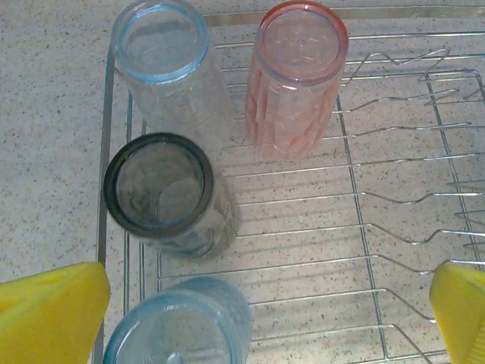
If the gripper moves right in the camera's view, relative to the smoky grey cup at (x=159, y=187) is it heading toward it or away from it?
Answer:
Away from it
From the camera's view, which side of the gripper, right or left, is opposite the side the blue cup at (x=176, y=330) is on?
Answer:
Right
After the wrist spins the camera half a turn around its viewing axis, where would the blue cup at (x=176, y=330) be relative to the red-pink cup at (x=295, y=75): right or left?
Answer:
Right
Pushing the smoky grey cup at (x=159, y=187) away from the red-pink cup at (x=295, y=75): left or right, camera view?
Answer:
Left
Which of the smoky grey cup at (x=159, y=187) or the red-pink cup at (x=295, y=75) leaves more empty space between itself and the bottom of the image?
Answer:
The red-pink cup
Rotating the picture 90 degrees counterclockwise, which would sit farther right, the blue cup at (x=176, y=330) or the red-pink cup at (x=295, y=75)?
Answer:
The blue cup
